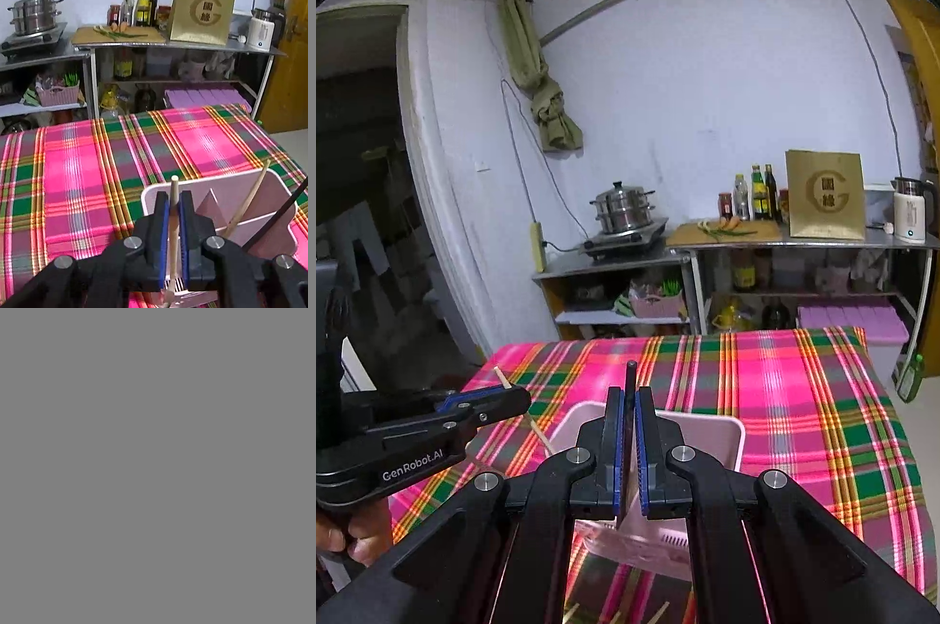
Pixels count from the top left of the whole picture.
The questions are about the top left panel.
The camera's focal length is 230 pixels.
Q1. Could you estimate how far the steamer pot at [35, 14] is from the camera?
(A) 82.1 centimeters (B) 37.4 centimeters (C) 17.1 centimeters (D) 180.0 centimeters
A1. A

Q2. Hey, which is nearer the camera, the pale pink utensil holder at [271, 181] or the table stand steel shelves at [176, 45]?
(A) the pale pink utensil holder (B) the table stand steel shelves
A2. A

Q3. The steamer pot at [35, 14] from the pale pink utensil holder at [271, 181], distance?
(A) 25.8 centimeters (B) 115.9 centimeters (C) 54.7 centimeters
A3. B

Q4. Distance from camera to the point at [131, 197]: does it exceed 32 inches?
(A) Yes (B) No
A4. B

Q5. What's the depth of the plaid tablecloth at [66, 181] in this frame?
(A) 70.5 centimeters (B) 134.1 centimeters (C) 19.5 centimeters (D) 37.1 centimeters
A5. D

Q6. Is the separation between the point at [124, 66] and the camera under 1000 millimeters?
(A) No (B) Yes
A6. A

